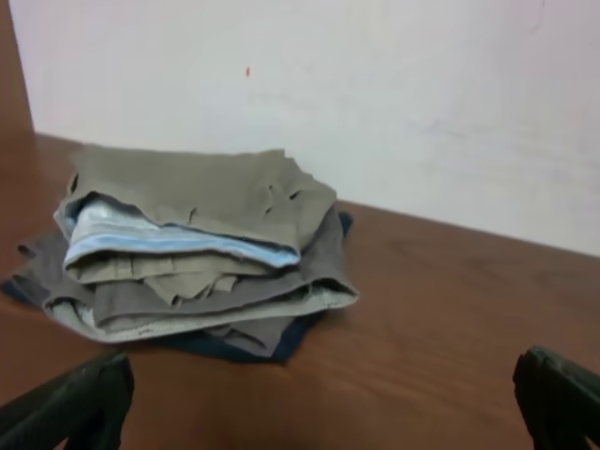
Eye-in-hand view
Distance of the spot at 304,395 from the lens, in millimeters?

340

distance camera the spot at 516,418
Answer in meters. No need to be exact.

0.34

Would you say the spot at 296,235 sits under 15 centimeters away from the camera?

No.

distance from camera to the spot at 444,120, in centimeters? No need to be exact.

56

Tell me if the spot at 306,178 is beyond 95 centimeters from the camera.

No.

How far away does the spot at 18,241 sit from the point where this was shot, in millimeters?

455

